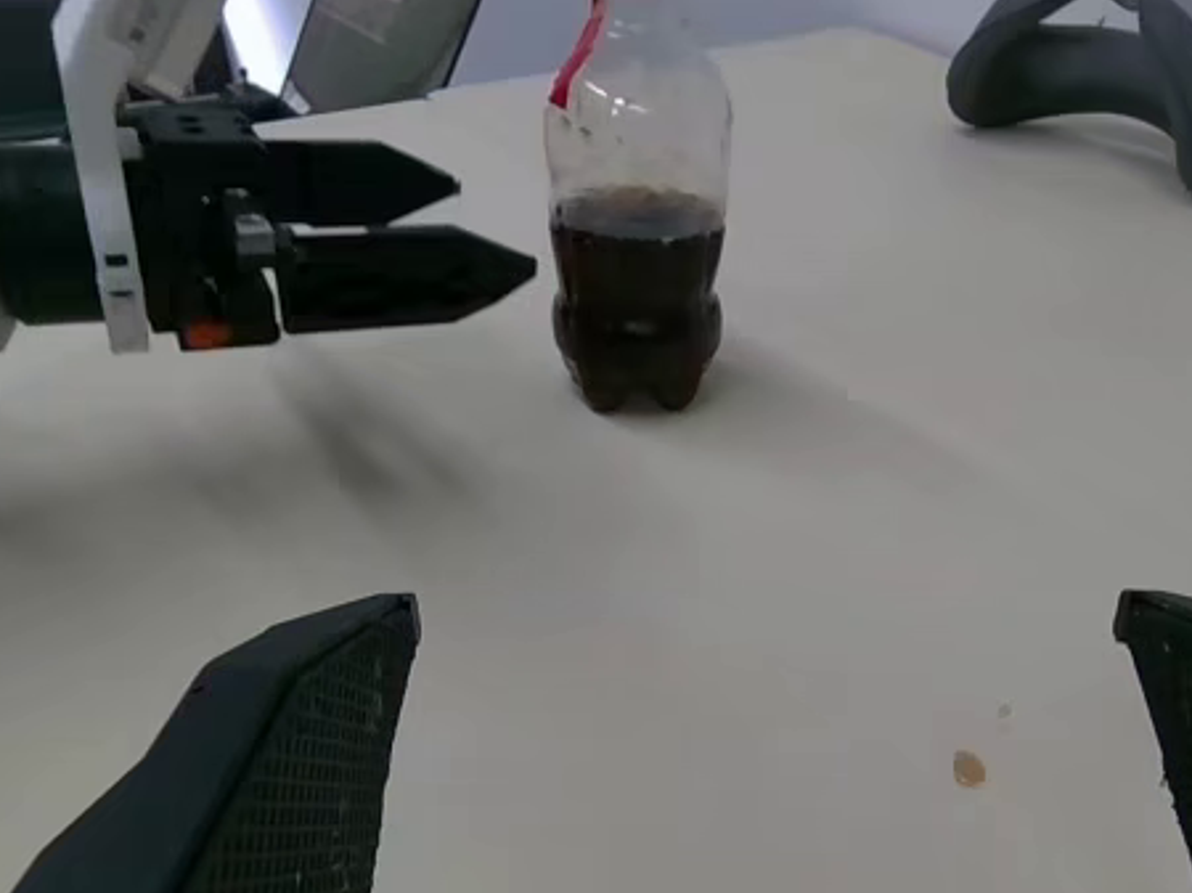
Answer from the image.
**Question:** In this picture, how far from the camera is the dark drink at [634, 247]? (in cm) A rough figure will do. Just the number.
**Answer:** 33

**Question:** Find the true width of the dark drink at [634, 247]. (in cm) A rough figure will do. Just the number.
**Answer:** 6

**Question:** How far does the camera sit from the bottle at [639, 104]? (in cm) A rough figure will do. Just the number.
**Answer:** 31

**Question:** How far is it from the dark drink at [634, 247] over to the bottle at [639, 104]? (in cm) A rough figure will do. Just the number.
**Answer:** 4

